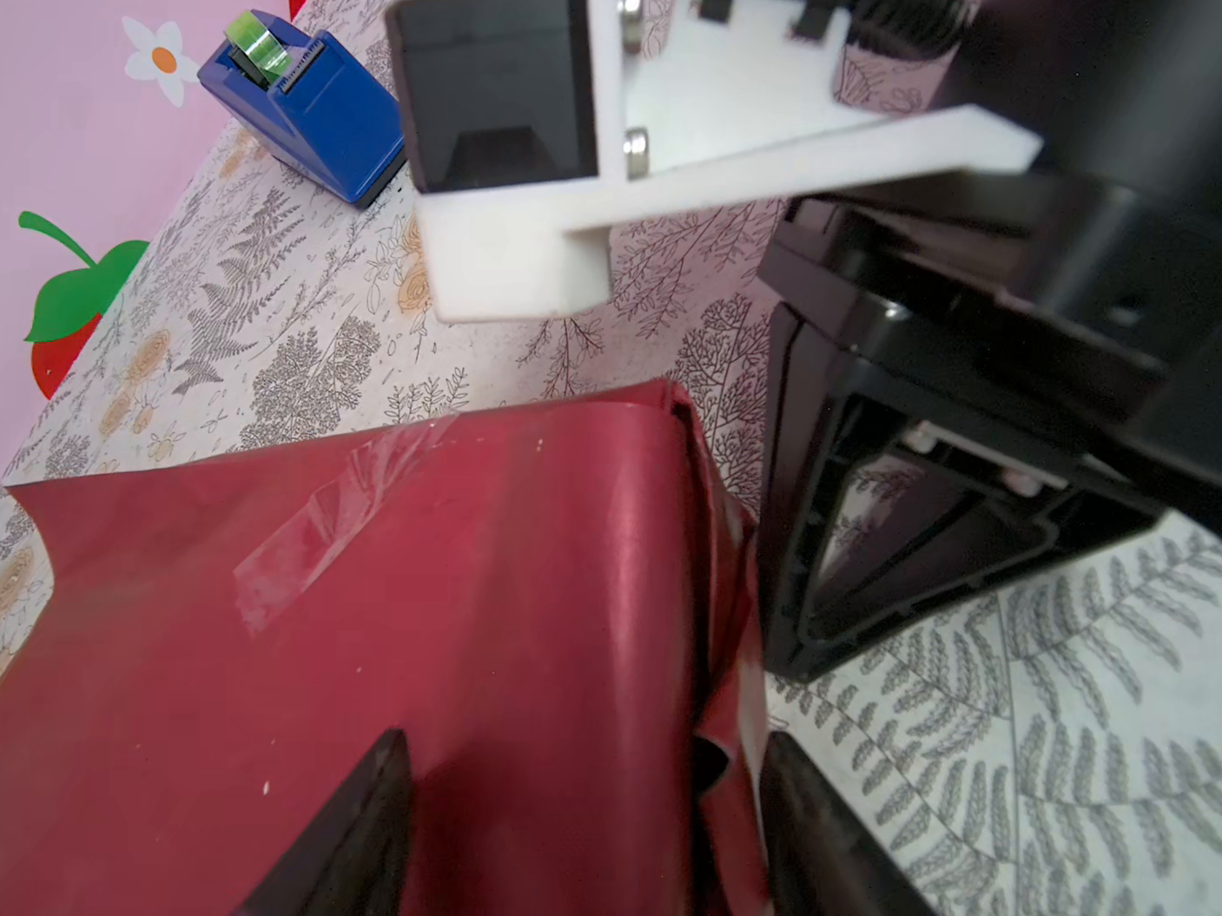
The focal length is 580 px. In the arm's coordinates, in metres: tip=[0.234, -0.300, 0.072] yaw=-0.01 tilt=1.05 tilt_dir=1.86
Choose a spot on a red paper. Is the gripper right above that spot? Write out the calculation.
Red paper: pixel (484, 580)
Where the gripper would land: (584, 764)
Offset right in the picture ~ -0.018 m
Offset up in the picture ~ 0.029 m
Picture right, in the arm's axes = (cos(yaw), sin(yaw)) = (cos(-0.01), sin(-0.01)) = (1.000, -0.010)
Picture up, in the arm's axes = (-sin(yaw), cos(yaw)) = (0.010, 1.000)
Move = offset right * picture right + offset up * picture up = -0.018 * (1.000, -0.010) + 0.029 * (0.010, 1.000) = (-0.018, 0.029) m
New position = tip + move = (0.234, -0.300) + (-0.018, 0.029) = (0.216, -0.271) m
Length of the move = sqrt((-0.018)**2 + 0.029**2) = 0.034 m
Lined up (within 0.02 m)? 0.034 >= 0.02, so no
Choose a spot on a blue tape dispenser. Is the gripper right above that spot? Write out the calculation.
Blue tape dispenser: pixel (293, 84)
Where the gripper would land: (584, 764)
Offset right in the picture ~ -0.167 m
Offset up in the picture ~ 0.290 m
Picture right, in the arm's axes = (cos(yaw), sin(yaw)) = (cos(-0.01), sin(-0.01)) = (1.000, -0.010)
Picture up, in the arm's axes = (-sin(yaw), cos(yaw)) = (0.010, 1.000)
Move = offset right * picture right + offset up * picture up = -0.167 * (1.000, -0.010) + 0.290 * (0.010, 1.000) = (-0.164, 0.292) m
New position = tip + move = (0.234, -0.300) + (-0.164, 0.292) = (0.070, -0.008) m
Length of the move = sqrt((-0.164)**2 + 0.292**2) = 0.335 m
Lined up (within 0.02 m)? 0.335 >= 0.02, so no
